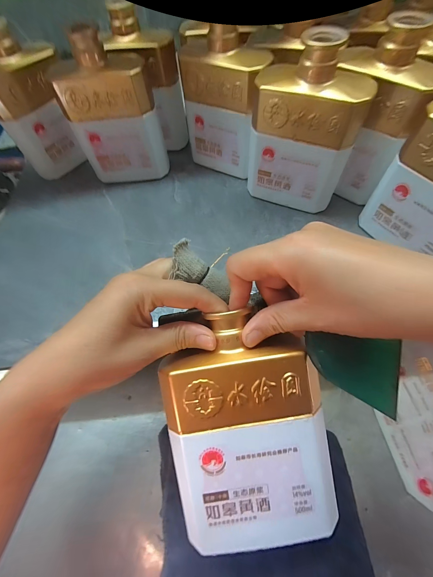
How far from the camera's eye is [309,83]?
0.766 ft

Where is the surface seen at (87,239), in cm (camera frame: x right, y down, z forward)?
(-17.4, -6.6, 33.8)

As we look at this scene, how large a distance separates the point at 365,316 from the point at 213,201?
283mm

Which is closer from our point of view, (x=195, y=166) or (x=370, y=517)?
(x=370, y=517)

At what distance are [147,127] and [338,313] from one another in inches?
12.99

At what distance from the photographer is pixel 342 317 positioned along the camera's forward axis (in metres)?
0.133

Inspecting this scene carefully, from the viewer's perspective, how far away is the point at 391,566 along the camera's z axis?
256mm

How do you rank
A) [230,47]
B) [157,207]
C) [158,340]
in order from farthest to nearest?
[157,207] → [230,47] → [158,340]

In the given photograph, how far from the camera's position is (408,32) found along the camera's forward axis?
21.9cm

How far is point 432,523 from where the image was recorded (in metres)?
0.269

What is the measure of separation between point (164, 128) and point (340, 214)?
29.1 cm

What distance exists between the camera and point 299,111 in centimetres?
24.4

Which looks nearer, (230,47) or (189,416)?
(189,416)

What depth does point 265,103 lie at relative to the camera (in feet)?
0.826

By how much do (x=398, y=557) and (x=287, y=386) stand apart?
0.272 metres

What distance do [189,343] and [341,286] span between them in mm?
106

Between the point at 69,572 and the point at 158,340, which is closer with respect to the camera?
the point at 158,340

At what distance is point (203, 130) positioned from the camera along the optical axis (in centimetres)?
34.6

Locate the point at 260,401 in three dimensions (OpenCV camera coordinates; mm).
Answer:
(29, 75, 167)

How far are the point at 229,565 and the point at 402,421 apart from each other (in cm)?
26.4

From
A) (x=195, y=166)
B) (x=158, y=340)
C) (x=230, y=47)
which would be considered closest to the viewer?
(x=158, y=340)

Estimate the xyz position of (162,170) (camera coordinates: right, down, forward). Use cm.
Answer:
(-8.2, -18.0, 38.2)

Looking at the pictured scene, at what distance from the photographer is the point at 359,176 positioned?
0.319m
